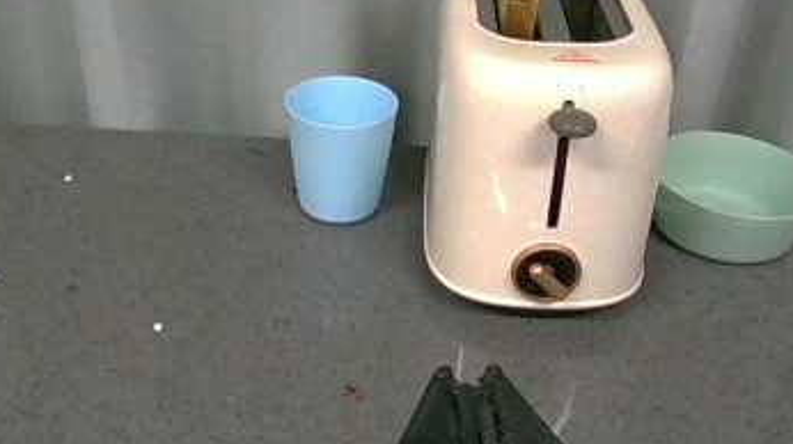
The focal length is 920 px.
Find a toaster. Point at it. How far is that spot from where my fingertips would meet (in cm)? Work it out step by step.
Where the fingertips would meet: at (453, 400), depth ≈ 10.2 cm
Toaster: at (548, 136), depth ≈ 48.5 cm
Ahead = object depth - fingertip depth = 48.5 - 10.2 = 38.3 cm
Right of the fingertips ≈ 8.4 cm
Down from the fingertips ≈ -5.9 cm
Total distance = √(ahead² + right² + down²) = √(38.3² + 8.4² + (-5.9)²) = 39.7 cm
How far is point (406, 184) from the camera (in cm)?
69.6
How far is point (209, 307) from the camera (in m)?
0.561
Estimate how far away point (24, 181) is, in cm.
68.0
